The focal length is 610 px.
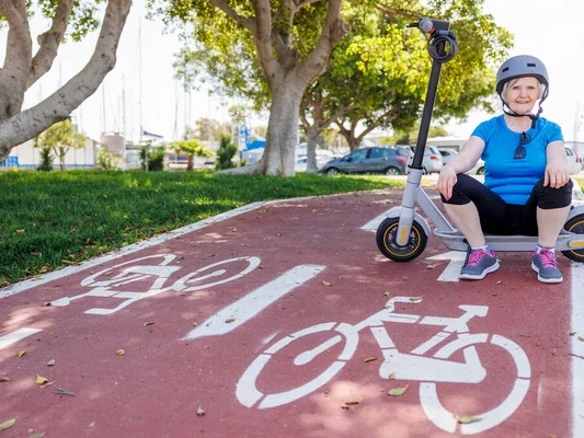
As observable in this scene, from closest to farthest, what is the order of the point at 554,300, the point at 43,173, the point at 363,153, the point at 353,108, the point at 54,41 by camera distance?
the point at 554,300, the point at 54,41, the point at 43,173, the point at 363,153, the point at 353,108

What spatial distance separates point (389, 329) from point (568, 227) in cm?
214

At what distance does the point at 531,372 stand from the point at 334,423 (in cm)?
113

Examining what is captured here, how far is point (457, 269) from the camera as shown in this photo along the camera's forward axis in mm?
5272

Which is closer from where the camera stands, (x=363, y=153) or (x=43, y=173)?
(x=43, y=173)

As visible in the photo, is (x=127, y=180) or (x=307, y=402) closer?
(x=307, y=402)

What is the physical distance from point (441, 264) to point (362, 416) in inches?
116

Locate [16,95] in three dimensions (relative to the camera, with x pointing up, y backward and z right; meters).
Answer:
(1.89, -9.44, -4.21)

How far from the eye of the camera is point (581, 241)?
16.3ft

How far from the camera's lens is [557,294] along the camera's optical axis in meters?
4.42

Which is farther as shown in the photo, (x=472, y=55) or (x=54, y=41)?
(x=472, y=55)

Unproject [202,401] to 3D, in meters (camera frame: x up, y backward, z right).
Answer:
(-0.90, -3.02, -0.44)

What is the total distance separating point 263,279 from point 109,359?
1.86 metres

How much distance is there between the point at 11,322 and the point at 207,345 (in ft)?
5.35

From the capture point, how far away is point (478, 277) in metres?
4.84

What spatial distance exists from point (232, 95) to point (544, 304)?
3262 centimetres

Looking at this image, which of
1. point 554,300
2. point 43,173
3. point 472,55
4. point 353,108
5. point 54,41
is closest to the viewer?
point 554,300

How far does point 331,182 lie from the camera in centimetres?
1423

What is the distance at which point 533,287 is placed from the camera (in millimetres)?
4615

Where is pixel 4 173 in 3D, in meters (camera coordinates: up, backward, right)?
(1.01, -13.67, -6.36)

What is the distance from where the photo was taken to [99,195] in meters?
9.55

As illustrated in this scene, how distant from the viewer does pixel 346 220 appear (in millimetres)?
8244

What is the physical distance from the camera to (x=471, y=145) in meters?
4.85
